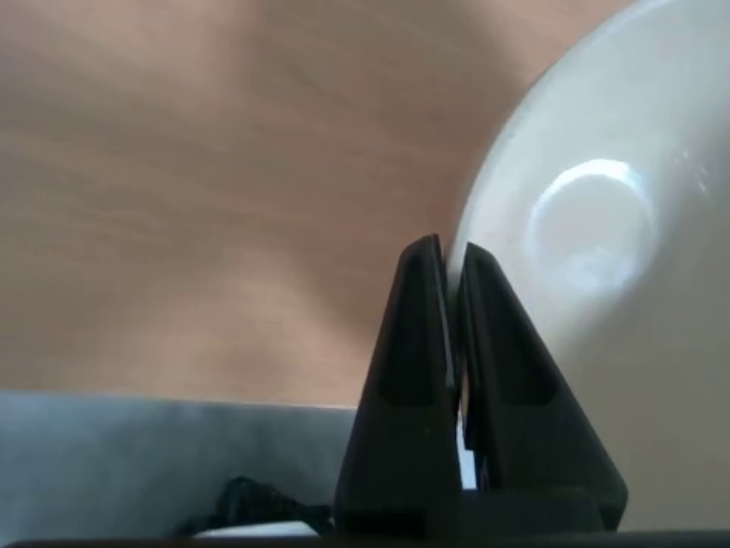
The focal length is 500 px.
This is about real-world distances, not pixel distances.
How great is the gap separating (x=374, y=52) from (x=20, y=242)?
0.410ft

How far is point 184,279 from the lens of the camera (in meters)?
0.148

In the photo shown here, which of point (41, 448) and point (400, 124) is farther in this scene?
point (41, 448)

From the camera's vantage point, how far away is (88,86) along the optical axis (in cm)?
14.2

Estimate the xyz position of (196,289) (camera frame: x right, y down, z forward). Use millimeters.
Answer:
(-49, 5, 149)

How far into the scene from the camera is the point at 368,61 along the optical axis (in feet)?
0.583

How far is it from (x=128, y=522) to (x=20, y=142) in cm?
85.7

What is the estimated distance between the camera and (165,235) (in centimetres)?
14.7

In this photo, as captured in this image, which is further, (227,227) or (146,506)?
(146,506)

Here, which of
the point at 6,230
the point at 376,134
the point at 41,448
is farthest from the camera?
the point at 41,448

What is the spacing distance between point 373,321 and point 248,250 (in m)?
0.047

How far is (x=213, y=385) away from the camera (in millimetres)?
149

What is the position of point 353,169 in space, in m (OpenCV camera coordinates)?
(-0.004, -0.036, 0.172)

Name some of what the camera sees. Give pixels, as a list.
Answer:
- bowl [686,261]

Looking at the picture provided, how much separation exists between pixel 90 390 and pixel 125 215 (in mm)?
48

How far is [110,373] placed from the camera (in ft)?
0.457

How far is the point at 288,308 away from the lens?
0.523ft

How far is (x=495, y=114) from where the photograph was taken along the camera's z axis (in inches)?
7.95
